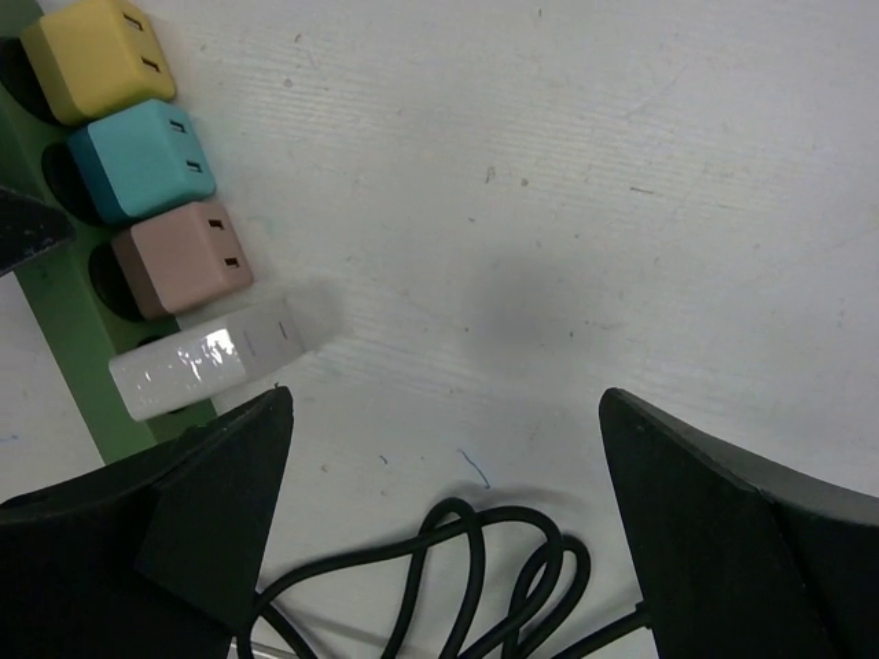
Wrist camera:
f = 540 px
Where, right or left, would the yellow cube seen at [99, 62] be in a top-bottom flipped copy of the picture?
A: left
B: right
A
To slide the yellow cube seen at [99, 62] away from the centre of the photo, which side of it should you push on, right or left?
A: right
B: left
A
